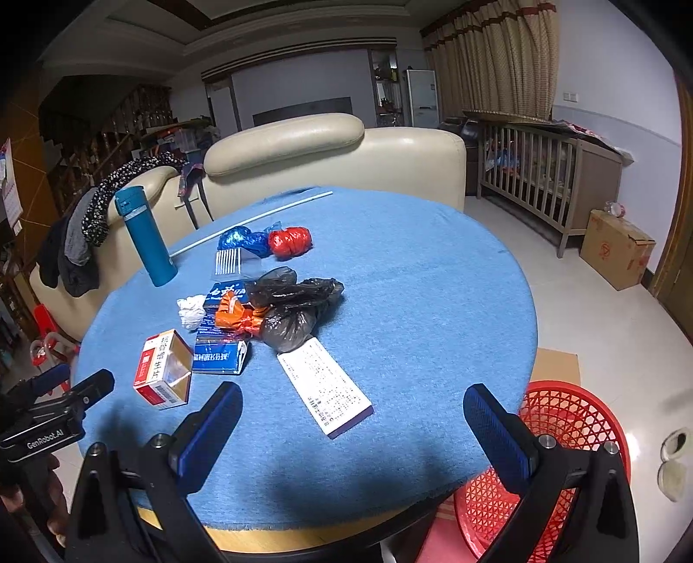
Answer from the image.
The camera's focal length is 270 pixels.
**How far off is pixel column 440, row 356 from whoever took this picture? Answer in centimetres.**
26.0 centimetres

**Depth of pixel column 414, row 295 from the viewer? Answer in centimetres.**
33.9 centimetres

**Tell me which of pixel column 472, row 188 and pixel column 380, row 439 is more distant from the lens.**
Pixel column 472, row 188

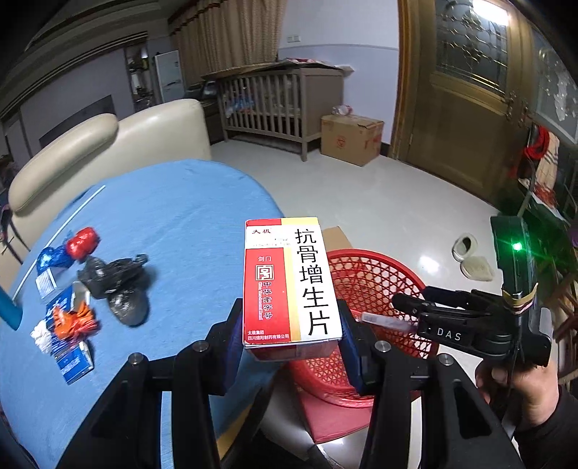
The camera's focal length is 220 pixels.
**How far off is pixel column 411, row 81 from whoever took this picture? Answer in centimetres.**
134.4 centimetres

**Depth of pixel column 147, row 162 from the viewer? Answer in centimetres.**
67.3 centimetres

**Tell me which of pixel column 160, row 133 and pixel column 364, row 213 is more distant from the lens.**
Pixel column 364, row 213

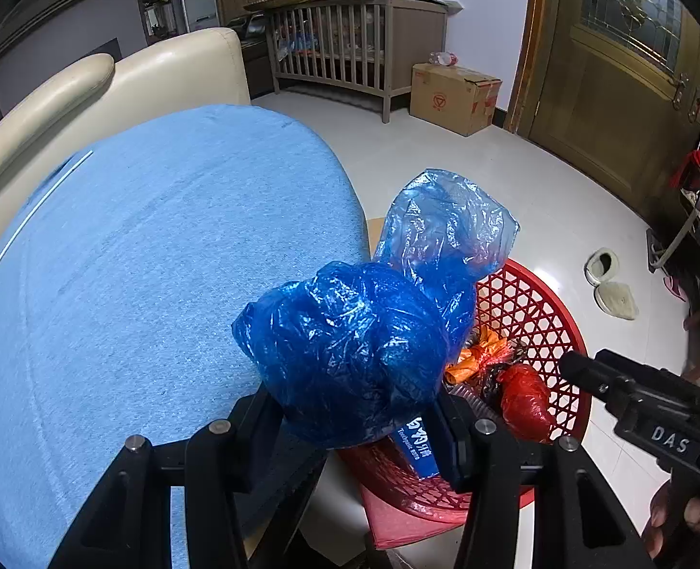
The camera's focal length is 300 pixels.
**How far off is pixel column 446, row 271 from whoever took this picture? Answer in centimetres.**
11.6 centimetres

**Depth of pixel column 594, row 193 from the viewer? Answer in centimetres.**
137.0 centimetres

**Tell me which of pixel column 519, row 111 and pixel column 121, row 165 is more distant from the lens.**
Pixel column 519, row 111

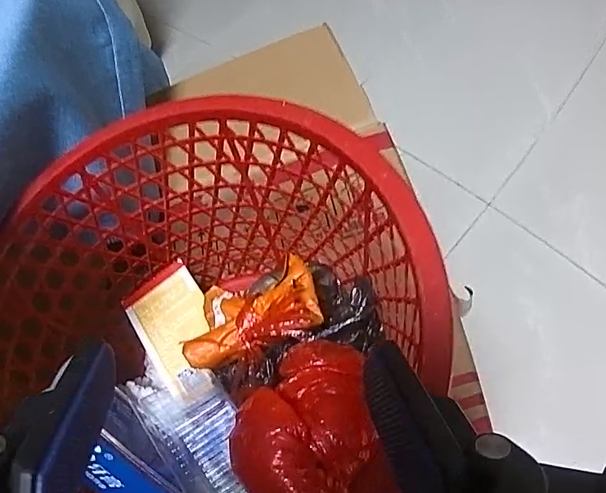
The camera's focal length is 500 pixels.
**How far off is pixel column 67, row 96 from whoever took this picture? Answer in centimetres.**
28.0 centimetres

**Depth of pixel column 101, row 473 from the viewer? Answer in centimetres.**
21.6 centimetres

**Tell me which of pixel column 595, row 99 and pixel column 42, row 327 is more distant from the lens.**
Pixel column 595, row 99

